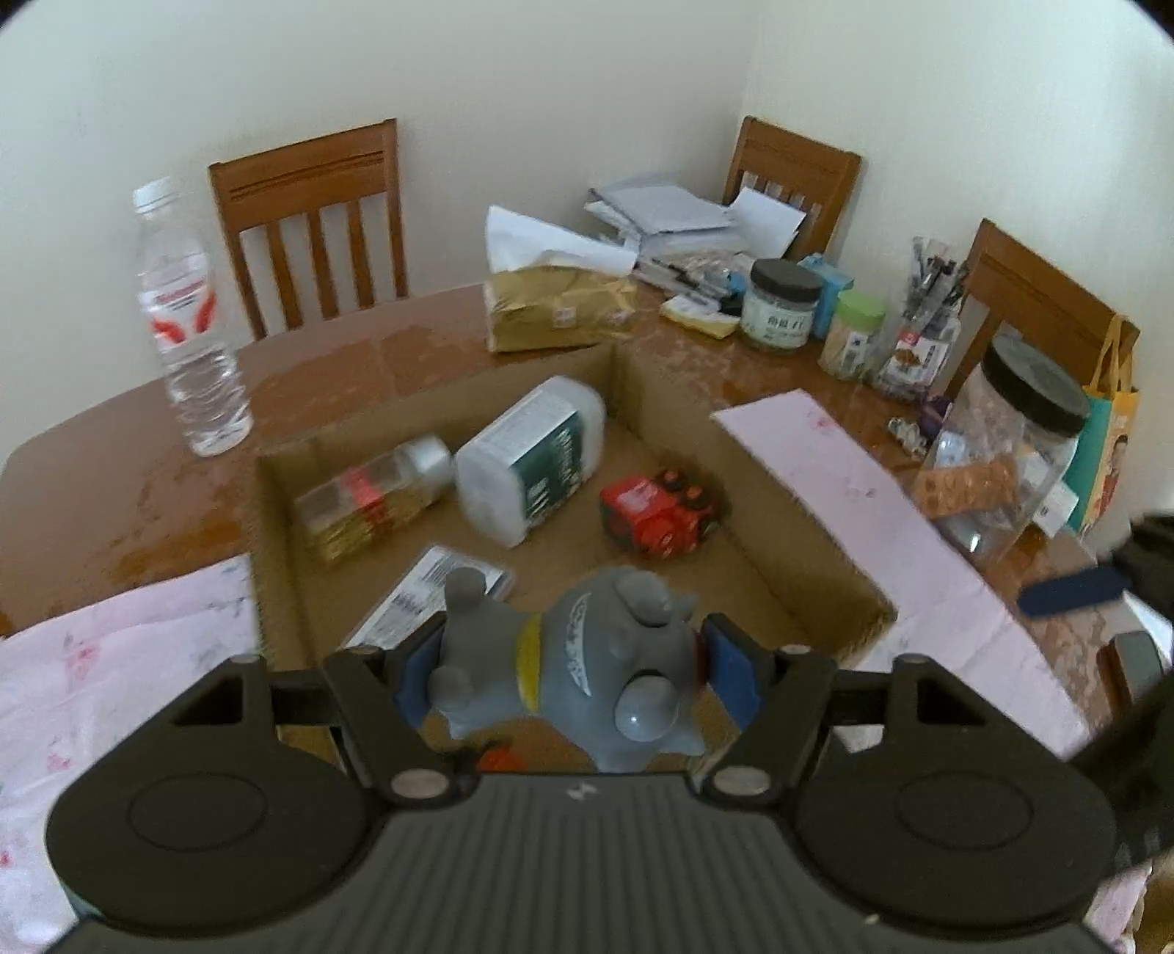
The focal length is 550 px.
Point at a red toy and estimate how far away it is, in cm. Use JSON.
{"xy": [666, 514], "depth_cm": 28.7}
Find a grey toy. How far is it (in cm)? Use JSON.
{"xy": [605, 664], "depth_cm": 12.1}
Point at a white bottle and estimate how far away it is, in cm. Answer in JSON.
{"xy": [177, 293], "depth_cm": 27.8}
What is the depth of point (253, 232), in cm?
84.8
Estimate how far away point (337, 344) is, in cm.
48.3
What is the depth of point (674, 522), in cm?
28.4
